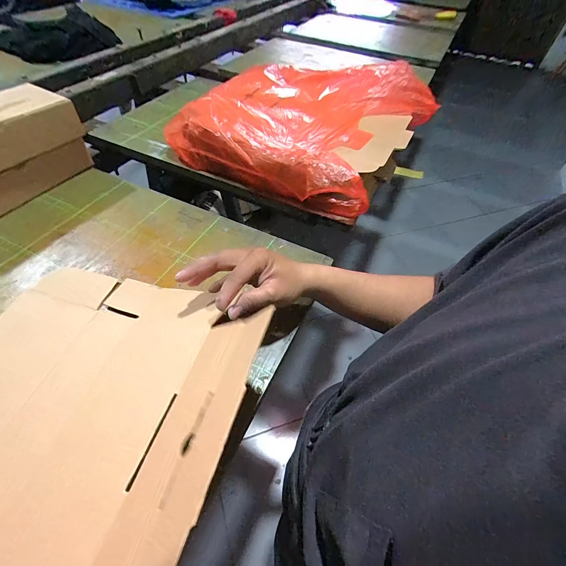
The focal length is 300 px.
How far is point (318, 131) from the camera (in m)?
0.53
